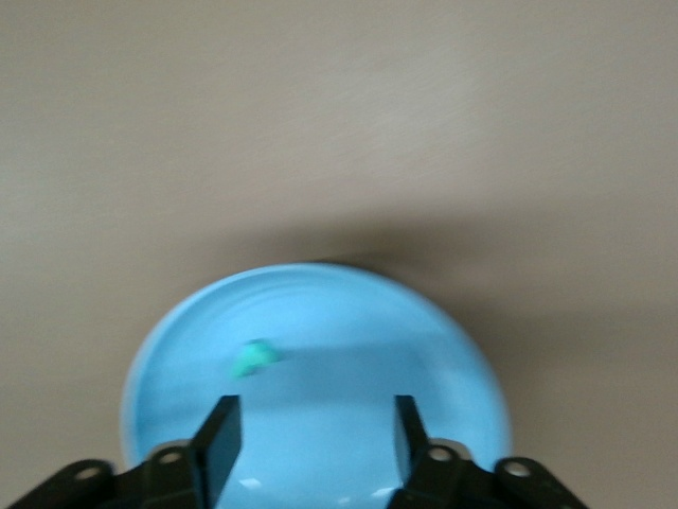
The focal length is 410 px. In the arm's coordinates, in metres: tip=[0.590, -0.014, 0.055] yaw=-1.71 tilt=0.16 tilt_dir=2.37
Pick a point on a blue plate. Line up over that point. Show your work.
Blue plate: at (354, 339)
Going straight down, the gripper lands at: (332, 353)
Error right in the image ≈ 0.011 m
Error up in the image ≈ 0.008 m
Image right, in the arm's axes = (cos(yaw), sin(yaw)) = (cos(-1.71), sin(-1.71)) = (-0.139, -0.990)
Image up, in the arm's axes = (-sin(yaw), cos(yaw)) = (0.990, -0.139)
Move = error right × image right + error up × image up = 0.011 × (-0.139, -0.990) + 0.008 × (0.990, -0.139) = (0.006, -0.012) m
Target = tip + move = (0.590, -0.014) + (0.006, -0.012) = (0.596, -0.026) m
Distance to move = √(0.006² + (-0.012)²) = 0.013 m
Lined up already (within 0.02 m)? 0.013 < 0.02, so yes
